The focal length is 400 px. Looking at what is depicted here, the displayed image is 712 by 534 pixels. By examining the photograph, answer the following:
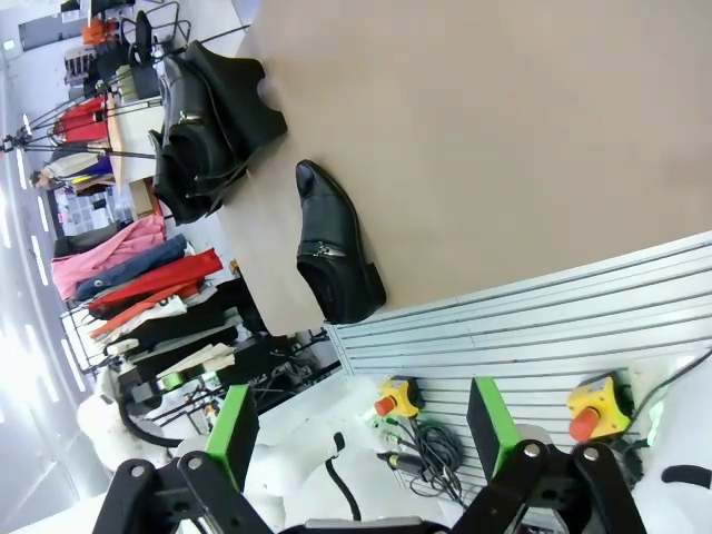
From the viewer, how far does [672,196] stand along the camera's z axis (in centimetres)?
26.8

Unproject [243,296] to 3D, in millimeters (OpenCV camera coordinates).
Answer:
(-653, 128, 2273)

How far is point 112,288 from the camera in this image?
1.716 metres

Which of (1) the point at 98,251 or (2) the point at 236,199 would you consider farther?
(1) the point at 98,251

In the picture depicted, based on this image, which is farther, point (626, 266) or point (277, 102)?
point (277, 102)

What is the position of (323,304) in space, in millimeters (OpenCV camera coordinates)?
(-52, 47, 638)

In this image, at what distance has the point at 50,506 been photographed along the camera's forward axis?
247.8 centimetres

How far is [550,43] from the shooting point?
30.2 centimetres

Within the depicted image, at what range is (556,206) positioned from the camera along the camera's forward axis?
36.6 cm

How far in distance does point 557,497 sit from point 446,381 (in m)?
0.751

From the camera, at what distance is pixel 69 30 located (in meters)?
3.654

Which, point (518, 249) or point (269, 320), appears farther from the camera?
point (269, 320)

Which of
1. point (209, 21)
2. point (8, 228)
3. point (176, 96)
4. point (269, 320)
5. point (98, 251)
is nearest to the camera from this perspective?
point (176, 96)

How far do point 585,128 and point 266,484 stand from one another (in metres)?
0.899

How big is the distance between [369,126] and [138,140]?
9.417 feet

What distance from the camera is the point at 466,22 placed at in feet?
1.167

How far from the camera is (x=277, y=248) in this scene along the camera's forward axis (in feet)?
2.893

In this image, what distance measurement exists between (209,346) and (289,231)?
4.900ft

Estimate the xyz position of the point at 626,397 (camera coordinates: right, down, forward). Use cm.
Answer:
(39.8, 18.2, 48.2)

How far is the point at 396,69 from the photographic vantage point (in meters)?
0.454

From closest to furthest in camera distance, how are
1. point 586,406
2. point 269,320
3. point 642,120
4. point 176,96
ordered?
point 642,120, point 586,406, point 176,96, point 269,320

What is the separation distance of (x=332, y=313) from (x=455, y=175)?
11.55 inches

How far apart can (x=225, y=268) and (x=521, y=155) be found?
105.68 inches
